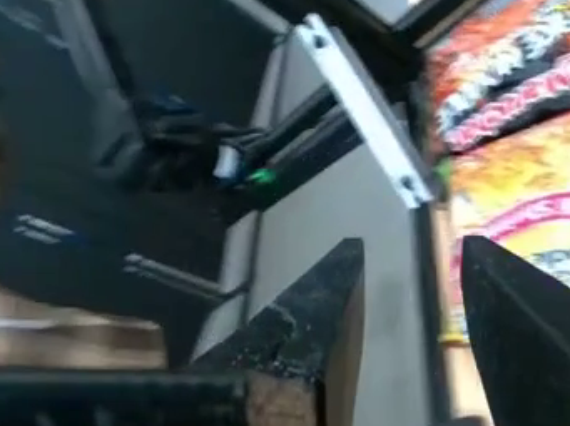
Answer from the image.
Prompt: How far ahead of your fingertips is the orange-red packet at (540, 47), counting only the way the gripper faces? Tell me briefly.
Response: 21.1 centimetres from the fingertips.

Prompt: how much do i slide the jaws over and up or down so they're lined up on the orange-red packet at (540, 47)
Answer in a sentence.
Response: Correction is 9.2 centimetres to the right and 1.2 centimetres up.

